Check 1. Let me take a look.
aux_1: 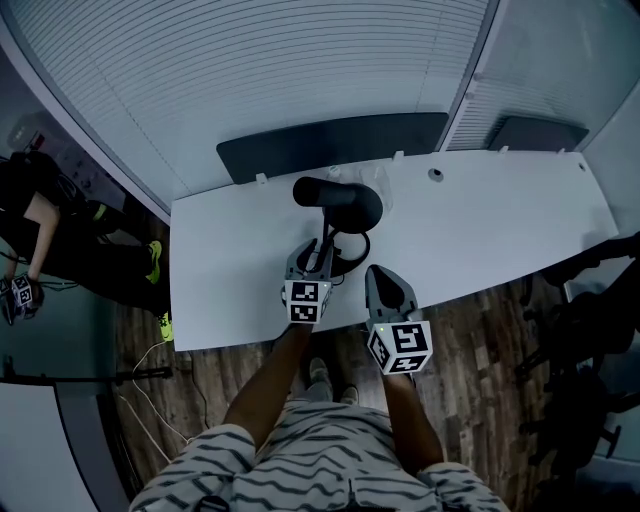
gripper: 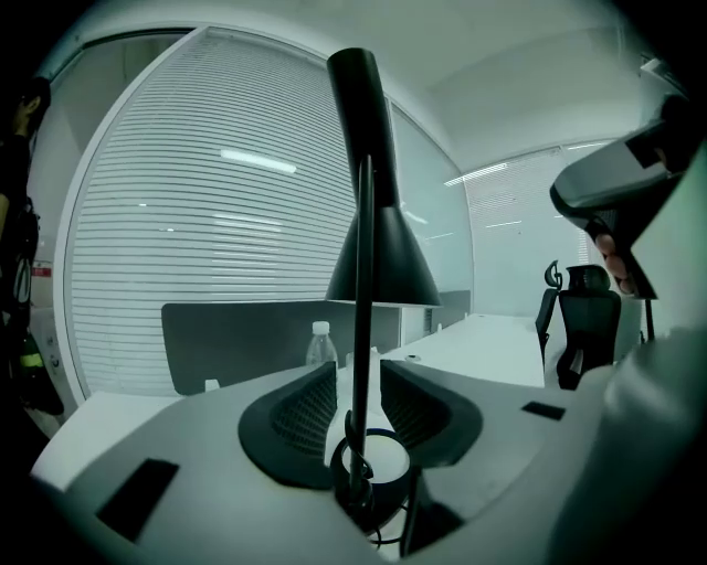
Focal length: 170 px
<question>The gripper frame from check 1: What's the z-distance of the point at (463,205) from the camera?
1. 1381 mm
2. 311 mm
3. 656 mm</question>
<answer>1</answer>
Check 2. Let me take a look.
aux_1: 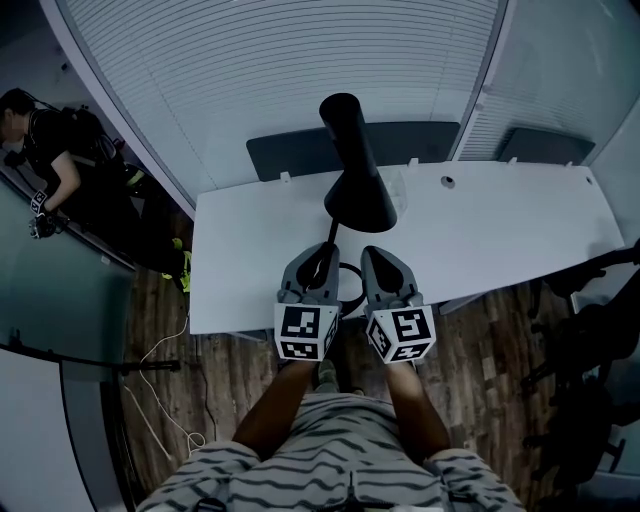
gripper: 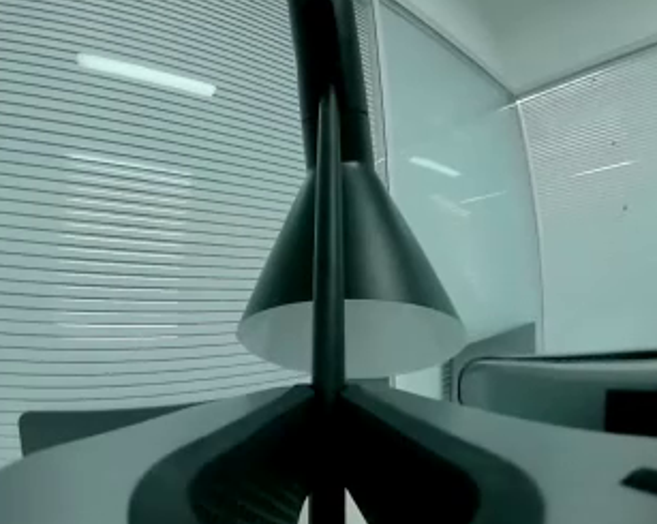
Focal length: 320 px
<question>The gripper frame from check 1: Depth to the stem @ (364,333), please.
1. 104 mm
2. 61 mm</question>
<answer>1</answer>
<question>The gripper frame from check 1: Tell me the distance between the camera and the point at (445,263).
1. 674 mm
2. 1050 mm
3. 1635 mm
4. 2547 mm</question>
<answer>2</answer>
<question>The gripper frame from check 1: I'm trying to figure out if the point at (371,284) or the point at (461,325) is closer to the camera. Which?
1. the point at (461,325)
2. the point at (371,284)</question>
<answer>2</answer>
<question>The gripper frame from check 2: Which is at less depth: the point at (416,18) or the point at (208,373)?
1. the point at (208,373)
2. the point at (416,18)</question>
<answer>1</answer>
